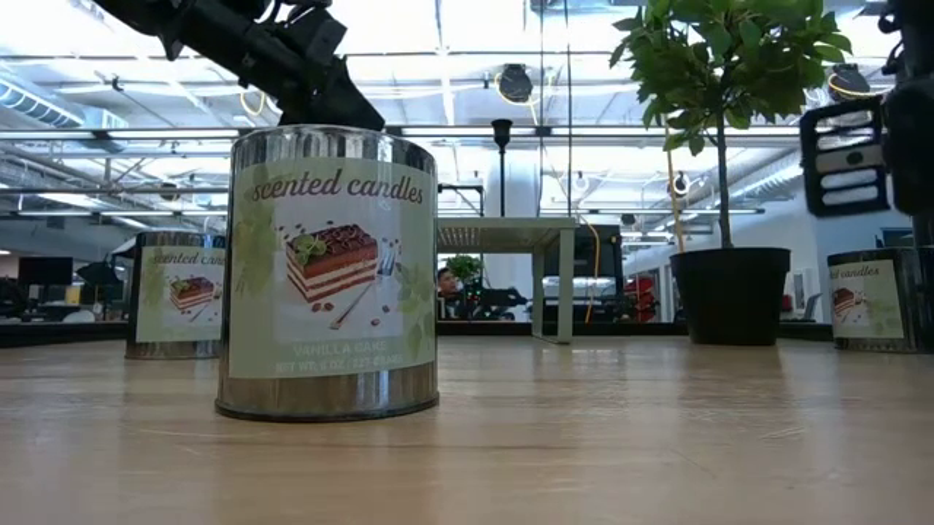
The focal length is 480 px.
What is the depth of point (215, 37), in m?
0.45
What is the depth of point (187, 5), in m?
0.44
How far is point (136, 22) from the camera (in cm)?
46.1
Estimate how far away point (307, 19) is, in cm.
49.2
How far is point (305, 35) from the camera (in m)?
0.48
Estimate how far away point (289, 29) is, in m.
0.48
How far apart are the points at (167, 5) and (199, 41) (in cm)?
4.3
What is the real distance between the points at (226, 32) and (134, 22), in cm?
9.5
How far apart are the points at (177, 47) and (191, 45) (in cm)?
1.3
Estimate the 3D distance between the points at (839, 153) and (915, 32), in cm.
12.4
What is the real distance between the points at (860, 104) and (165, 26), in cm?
53.3
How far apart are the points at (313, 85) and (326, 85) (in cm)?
2.6
